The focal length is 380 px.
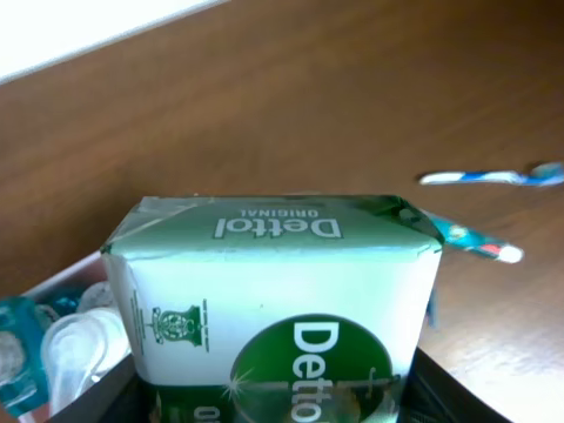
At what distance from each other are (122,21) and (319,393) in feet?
1.624

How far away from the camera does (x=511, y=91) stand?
50.6 cm

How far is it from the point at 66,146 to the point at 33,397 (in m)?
0.269

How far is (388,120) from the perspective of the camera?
0.472m

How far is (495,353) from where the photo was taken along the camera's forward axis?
41.5 cm

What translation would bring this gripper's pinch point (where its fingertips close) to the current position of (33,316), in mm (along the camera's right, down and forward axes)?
(-168, 38, 161)

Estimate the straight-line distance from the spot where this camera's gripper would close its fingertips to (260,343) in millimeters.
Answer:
35

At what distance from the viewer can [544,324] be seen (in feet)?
1.409

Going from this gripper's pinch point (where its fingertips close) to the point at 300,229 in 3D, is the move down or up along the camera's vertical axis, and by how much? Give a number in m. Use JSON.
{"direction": "up", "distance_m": 0.031}

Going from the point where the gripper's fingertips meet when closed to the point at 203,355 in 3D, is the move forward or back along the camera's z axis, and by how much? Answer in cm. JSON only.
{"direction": "back", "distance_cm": 3.2}

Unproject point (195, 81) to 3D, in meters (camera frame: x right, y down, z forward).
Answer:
(-0.104, -0.156, 0.457)

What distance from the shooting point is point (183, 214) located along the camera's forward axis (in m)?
0.071

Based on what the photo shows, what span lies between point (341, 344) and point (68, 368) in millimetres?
225

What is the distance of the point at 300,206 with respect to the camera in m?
0.076

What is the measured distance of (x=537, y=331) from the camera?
427 millimetres

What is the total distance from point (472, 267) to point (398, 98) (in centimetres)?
22.4

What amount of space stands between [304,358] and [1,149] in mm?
470

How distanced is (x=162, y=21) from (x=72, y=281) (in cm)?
32.6

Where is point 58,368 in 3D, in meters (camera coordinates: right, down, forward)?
(-0.135, 0.095, 0.227)

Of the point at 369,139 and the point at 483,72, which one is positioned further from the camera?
the point at 483,72

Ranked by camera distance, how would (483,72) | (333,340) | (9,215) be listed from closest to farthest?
(333,340) < (9,215) < (483,72)

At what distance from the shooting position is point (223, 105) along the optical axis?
45.3 cm

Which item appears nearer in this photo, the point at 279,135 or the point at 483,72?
the point at 279,135

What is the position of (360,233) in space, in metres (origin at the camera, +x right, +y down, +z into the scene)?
(0.013, 0.004, 0.062)

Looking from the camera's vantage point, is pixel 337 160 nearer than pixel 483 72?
Yes

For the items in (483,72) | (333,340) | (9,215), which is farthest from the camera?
(483,72)

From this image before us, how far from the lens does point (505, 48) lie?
522mm
